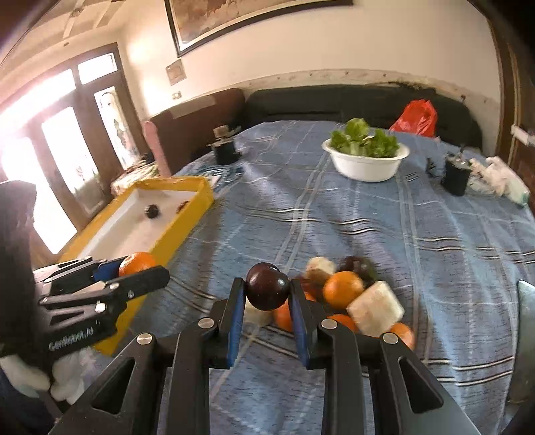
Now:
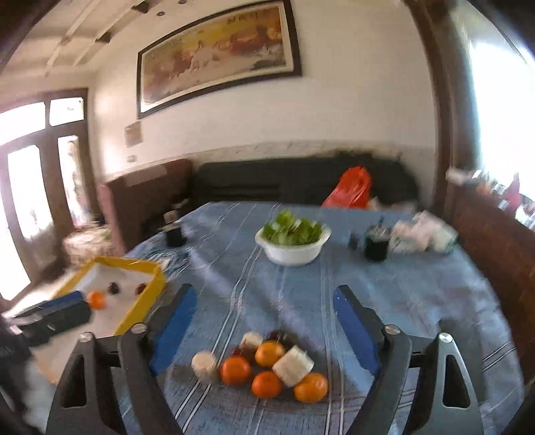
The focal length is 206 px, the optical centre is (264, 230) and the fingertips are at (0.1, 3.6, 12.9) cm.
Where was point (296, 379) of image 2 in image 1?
[379, 328]
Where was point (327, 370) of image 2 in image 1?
[412, 319]
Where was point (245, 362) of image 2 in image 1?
[310, 299]
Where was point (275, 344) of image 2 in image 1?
[351, 276]
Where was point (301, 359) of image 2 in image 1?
[389, 301]
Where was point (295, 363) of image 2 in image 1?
[380, 306]
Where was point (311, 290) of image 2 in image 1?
[390, 212]
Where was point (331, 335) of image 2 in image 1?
[416, 271]
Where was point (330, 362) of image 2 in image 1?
[417, 308]
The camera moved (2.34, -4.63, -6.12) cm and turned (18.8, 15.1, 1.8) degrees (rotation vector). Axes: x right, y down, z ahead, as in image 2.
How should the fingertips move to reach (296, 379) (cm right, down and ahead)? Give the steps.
Match in image 1: (379, 328)
Lens distortion: too large to triangulate
Depth ≈ 16.6 cm
Right of the camera ≈ 3.3 cm
Down from the camera ≈ 15.0 cm
From the fingertips = (right, down, depth) - fingertips = (3.3, 15.0, 16.6) - (0.1, 3.6, 12.9) = (3.2, 11.4, 3.7) cm
Between the fingers? no
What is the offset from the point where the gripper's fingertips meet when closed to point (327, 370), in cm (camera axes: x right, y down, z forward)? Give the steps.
Match in image 1: (412, 319)
Lens distortion: too large to triangulate
Depth ≈ 18.9 cm
Right of the camera ≈ 7.3 cm
Down from the camera ≈ 16.1 cm
From the fingertips = (right, down, depth) - fingertips = (7.3, 16.1, 18.9) - (0.1, 3.6, 12.9) = (7.2, 12.5, 6.0) cm
Between the fingers? no
